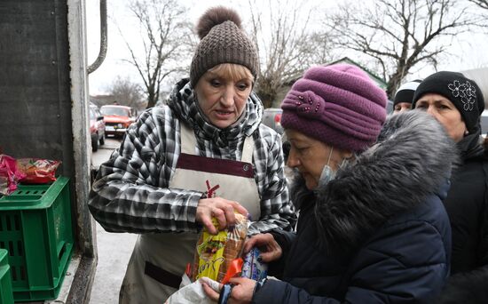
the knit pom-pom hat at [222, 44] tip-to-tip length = 0.27 m
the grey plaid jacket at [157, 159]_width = 0.58 m
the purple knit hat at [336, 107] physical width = 0.27 m
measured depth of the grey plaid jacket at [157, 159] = 1.55 m
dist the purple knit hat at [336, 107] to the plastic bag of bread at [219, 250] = 0.49 m
